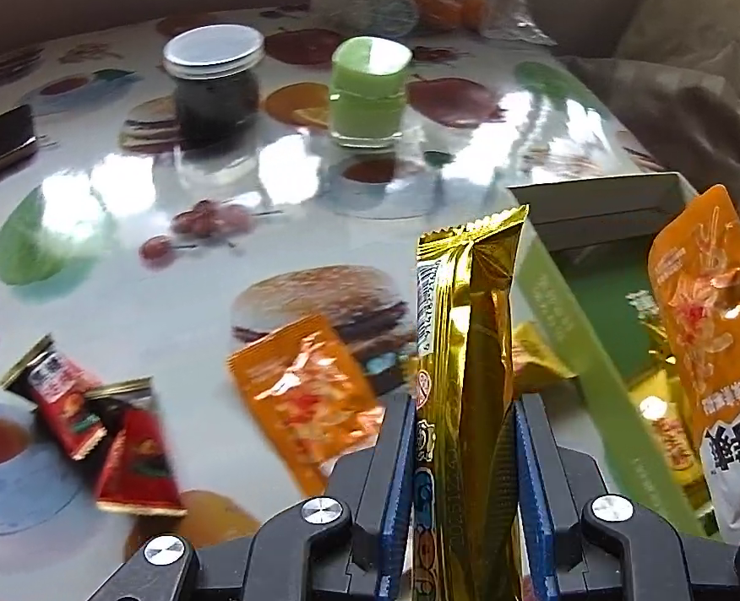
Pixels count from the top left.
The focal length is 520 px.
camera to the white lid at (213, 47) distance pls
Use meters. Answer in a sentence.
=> The white lid at (213, 47) lies at roughly 0.315 m from the camera.
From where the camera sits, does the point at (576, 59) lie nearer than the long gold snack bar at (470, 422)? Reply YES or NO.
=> NO.
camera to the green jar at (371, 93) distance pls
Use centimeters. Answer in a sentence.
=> From the viewpoint of this photo, the green jar at (371, 93) is 31.4 cm away.
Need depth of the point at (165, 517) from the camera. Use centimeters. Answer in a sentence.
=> Relative to the camera, the point at (165, 517) sits at a depth of 19.4 cm.
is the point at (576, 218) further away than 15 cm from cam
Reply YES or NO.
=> YES.
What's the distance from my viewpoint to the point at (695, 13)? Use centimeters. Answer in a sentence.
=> From where the picture was taken, the point at (695, 13) is about 55.4 cm away.
